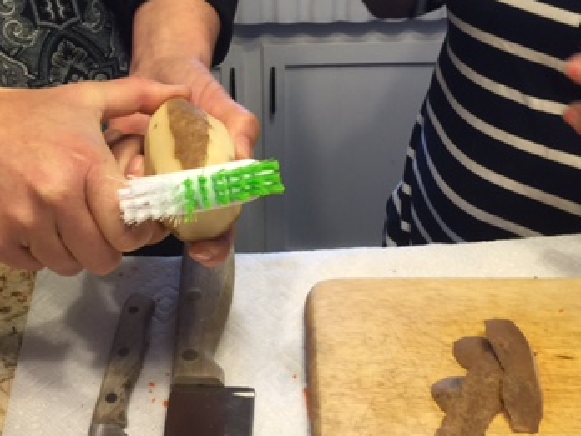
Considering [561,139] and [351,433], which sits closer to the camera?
[351,433]

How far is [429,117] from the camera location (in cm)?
115

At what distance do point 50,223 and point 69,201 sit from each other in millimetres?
30

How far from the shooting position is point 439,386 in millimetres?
774

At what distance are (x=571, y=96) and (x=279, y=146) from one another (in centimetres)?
89

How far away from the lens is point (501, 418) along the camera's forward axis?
0.76m

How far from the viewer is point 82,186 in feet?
2.13

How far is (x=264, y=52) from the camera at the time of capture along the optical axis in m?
1.63

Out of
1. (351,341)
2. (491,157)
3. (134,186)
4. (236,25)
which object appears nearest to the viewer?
(134,186)

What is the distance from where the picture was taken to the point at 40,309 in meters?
0.88

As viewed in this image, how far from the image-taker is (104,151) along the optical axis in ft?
2.21

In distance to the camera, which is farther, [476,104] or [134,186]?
[476,104]

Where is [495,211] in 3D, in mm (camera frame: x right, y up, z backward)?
(243, 8, -1040)

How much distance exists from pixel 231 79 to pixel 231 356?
36.3 inches

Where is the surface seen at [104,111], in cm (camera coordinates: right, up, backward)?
(-16, 9, -72)

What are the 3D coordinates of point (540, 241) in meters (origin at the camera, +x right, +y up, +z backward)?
(0.28, -0.03, -0.98)

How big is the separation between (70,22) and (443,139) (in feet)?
1.56

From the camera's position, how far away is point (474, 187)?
3.43 ft

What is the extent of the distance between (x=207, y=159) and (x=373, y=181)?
1.24 meters

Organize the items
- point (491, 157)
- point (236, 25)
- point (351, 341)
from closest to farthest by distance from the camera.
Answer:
point (351, 341) < point (491, 157) < point (236, 25)

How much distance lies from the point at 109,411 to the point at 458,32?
0.61 meters

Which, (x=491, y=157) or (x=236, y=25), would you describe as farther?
(x=236, y=25)

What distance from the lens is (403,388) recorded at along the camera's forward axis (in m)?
0.78
